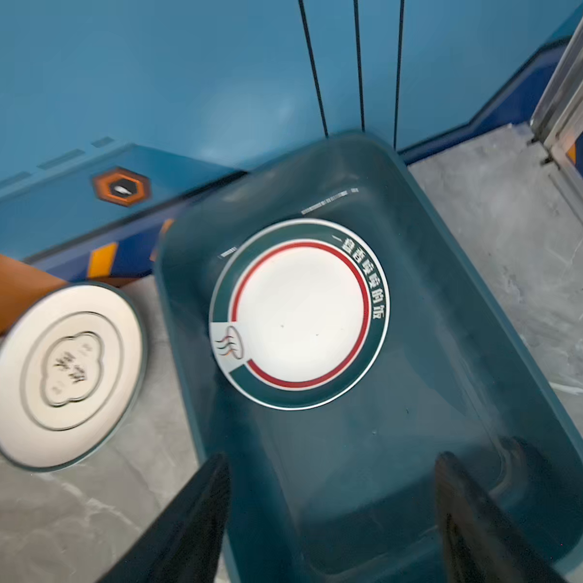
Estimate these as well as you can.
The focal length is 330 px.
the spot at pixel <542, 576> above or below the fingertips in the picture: Below
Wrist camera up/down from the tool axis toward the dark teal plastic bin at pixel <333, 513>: Down
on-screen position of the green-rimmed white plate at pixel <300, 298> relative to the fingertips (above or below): Above
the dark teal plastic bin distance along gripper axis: 106 mm
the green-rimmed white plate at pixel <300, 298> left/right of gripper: Left
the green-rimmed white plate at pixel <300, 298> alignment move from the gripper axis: Left by 34 mm and down by 73 mm
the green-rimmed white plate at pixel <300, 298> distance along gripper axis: 231 mm
